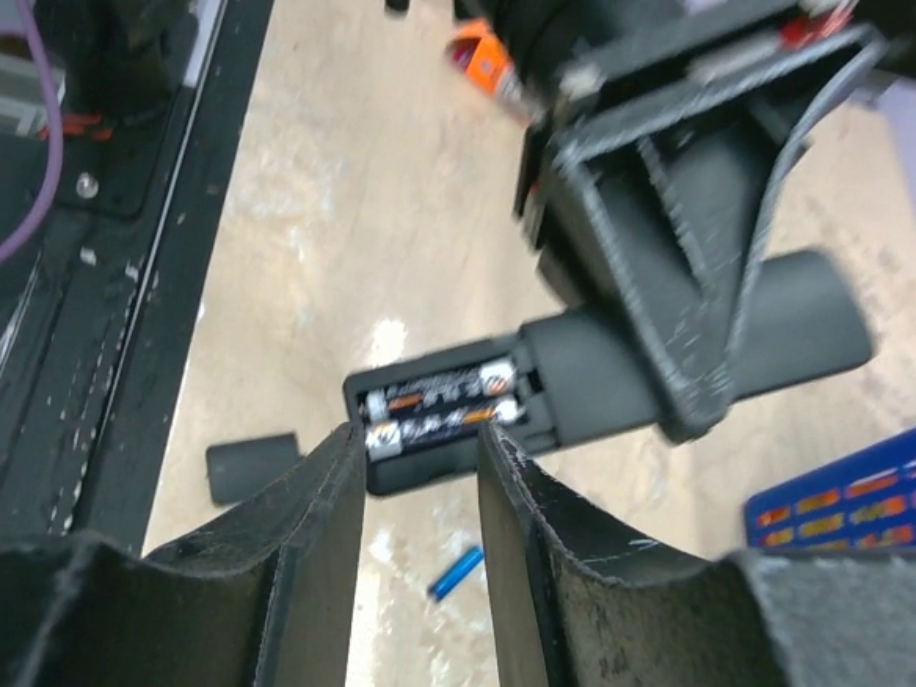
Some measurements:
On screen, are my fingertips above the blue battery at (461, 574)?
yes
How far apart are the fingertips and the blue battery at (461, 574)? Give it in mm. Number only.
266
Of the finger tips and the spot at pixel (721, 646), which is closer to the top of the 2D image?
the finger tips
